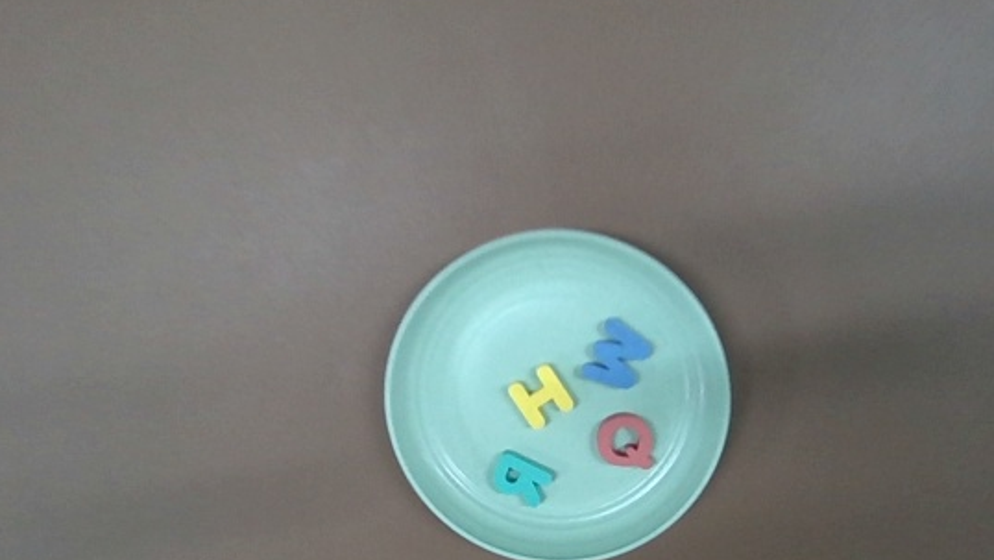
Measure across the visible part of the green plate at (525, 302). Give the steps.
Actual span ≈ 20.0 cm
Edges: (385, 396), (728, 396)
Span in the image = 728 − 385 = 343 px
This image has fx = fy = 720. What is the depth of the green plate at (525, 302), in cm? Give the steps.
Distance = focal length × actual span / span in the image = 720 × 20.0 / 343 = 42.0 cm
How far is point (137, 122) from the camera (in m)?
0.44
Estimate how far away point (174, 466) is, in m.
0.47
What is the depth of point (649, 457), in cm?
43.4
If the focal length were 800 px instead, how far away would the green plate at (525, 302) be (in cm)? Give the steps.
Distance = focal length × actual span / span in the image = 800 × 20.0 / 343 = 46.6 cm
